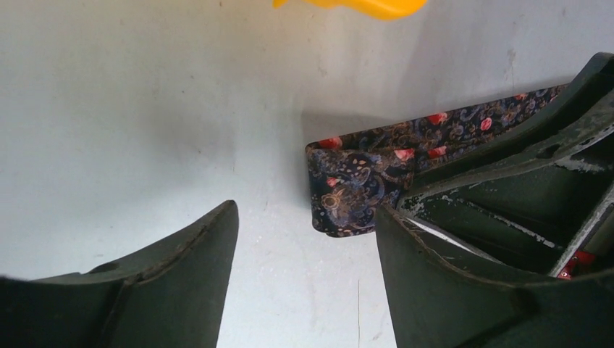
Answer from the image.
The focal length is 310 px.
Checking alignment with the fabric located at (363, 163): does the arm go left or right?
right
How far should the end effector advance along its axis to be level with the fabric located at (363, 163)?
29 millimetres
